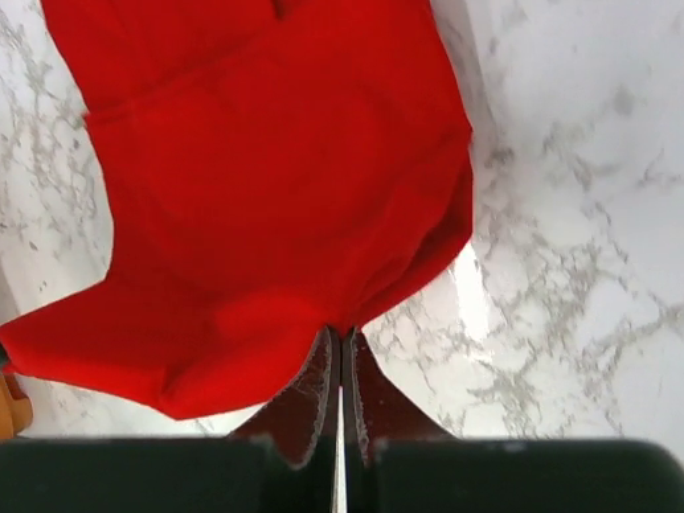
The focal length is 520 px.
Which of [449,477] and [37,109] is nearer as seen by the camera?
[449,477]

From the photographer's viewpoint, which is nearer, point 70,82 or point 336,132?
point 336,132

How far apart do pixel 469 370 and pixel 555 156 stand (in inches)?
4.46

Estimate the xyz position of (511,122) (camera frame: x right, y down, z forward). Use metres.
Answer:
(0.070, -0.055, 0.213)

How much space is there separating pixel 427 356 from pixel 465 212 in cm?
8.8

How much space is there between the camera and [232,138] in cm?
26.5

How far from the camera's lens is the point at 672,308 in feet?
0.665

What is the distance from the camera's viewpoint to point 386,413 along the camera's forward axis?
0.087 metres

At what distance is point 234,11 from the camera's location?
24.5 cm

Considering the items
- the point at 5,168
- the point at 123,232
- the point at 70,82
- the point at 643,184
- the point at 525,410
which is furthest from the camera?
the point at 5,168

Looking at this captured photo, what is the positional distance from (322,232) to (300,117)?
0.054 metres

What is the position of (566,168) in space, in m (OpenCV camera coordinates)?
(0.091, -0.035, 0.207)

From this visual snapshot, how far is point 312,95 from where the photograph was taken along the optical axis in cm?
23.6

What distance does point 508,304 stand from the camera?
0.782ft

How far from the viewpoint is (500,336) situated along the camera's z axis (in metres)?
0.245

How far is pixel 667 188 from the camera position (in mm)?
191

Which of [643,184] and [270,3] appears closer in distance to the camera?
[643,184]

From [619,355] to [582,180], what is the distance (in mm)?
78

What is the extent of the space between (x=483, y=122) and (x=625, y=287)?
0.296 feet

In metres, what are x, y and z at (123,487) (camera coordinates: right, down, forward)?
(-0.014, 0.014, 0.032)

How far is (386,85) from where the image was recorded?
0.217 metres

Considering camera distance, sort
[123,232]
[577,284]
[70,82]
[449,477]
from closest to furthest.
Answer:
[449,477] < [577,284] < [123,232] < [70,82]
